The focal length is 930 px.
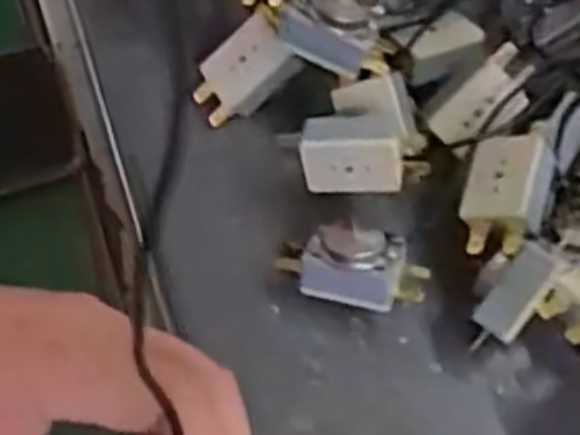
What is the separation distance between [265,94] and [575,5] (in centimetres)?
15.0

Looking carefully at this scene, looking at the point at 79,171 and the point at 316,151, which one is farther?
the point at 79,171

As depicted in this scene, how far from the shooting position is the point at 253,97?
40.8 centimetres

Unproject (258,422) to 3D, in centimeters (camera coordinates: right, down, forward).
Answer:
(-1.3, 8.3, 37.3)

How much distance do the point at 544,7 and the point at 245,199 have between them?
6.37 inches

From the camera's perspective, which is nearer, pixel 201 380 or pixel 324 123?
pixel 201 380

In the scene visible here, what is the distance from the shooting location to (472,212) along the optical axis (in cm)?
37.4

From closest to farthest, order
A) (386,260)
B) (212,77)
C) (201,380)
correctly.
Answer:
(201,380) < (386,260) < (212,77)

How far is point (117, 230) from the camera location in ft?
1.395

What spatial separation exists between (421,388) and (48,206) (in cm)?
18.8

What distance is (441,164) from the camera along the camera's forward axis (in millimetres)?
406

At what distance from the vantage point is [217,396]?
0.868 ft

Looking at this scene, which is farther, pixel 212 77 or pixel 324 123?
pixel 212 77

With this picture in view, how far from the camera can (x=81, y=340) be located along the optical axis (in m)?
0.251

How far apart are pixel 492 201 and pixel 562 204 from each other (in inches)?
1.41

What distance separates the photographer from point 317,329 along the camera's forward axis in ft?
1.262

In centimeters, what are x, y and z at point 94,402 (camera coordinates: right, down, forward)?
(-5.2, 5.0, 24.3)

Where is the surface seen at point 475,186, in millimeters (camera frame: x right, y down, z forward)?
(74, -12, 379)

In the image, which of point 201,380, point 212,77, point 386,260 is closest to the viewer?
point 201,380

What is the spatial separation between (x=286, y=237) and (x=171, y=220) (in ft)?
0.190

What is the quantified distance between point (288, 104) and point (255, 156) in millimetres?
33

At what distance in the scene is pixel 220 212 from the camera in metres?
0.410

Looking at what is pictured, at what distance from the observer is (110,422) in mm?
246
